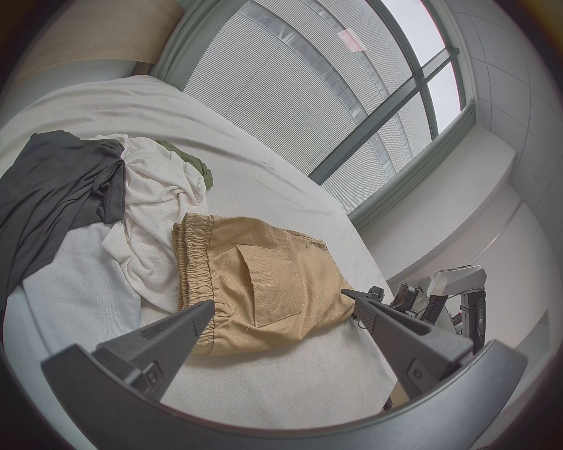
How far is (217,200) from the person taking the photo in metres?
0.313

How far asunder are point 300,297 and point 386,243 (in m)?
1.990

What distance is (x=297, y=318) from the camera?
22.1cm

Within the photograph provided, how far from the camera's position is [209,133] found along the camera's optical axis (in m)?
0.478

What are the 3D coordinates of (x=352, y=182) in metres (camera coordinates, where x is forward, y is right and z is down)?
(1.514, 0.774, -0.469)

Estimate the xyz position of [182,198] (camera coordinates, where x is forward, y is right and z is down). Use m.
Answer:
(0.194, -0.141, -0.039)

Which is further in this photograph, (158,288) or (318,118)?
(318,118)

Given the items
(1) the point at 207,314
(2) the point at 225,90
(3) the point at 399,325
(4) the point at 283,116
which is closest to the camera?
(3) the point at 399,325

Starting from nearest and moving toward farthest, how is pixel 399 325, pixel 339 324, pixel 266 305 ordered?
pixel 399 325 < pixel 266 305 < pixel 339 324

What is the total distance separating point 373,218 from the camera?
1.846m

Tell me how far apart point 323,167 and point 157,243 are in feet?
4.842

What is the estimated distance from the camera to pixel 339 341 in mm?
285

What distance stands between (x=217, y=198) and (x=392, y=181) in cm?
191.2

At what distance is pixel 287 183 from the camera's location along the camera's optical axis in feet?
2.339

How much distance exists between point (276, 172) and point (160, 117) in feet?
1.743

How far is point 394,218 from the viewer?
1.713 metres

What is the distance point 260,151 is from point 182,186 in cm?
69.1

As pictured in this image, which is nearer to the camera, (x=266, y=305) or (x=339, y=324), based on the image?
(x=266, y=305)

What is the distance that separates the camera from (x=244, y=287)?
0.182 m

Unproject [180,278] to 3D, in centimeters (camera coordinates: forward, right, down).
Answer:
(13.8, -10.6, 5.6)

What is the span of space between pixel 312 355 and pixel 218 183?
1.385ft

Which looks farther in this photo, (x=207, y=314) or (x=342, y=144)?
(x=342, y=144)

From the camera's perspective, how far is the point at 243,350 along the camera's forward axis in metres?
0.143
